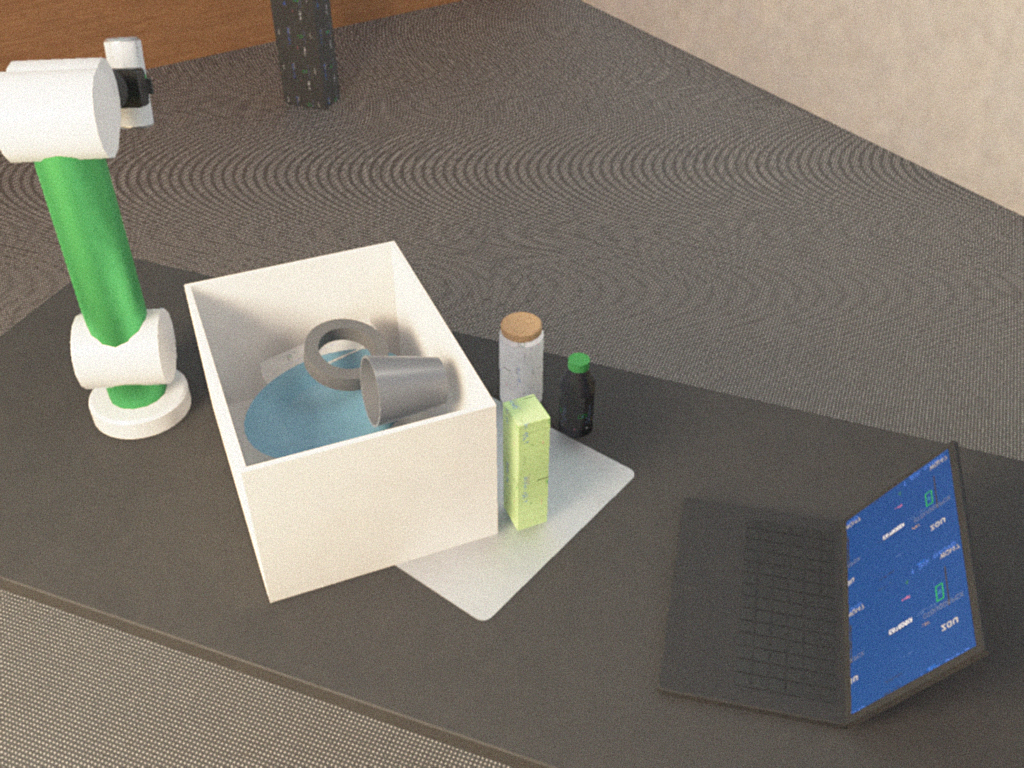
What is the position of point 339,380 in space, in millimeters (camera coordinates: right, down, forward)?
(-226, -5, 1361)

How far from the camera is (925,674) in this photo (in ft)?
3.489

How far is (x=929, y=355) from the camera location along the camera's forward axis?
284.5cm

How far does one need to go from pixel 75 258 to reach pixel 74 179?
11.6cm

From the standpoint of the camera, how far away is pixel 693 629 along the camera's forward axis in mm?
1229

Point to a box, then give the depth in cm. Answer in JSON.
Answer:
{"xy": [525, 461], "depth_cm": 129.1}

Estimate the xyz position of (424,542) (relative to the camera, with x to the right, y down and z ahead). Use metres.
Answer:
(-0.111, 0.201, 1.317)

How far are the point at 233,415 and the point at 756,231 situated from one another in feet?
7.364

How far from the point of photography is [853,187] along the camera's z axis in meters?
3.586

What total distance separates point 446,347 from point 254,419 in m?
0.275

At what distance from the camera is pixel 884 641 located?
115.0cm

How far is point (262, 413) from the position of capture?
1.388 m

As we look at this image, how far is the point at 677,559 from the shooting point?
1314mm

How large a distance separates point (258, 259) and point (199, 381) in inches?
66.47

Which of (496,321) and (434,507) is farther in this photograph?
(496,321)

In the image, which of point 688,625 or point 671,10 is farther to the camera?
point 671,10

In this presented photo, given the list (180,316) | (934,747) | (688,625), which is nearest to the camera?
(934,747)

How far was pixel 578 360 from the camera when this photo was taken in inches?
56.90
